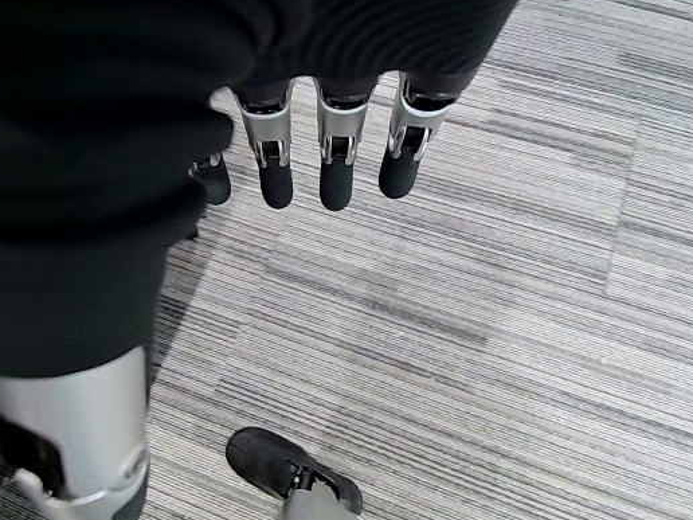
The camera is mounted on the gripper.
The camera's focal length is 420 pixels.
point x=259, y=393 depth from viewpoint: 54 centimeters
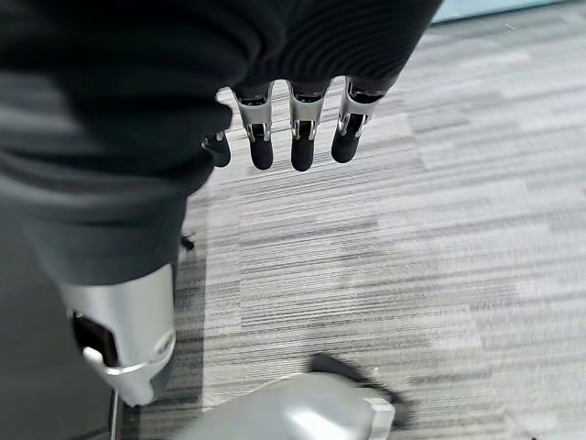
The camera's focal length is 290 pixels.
point x=446, y=330 depth from viewpoint: 53 centimeters
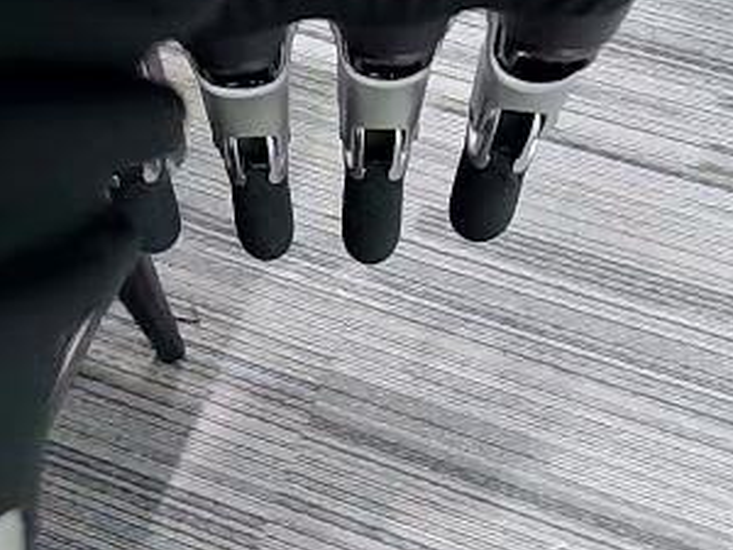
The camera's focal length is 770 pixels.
point x=230, y=323 depth from viewpoint: 62 centimeters
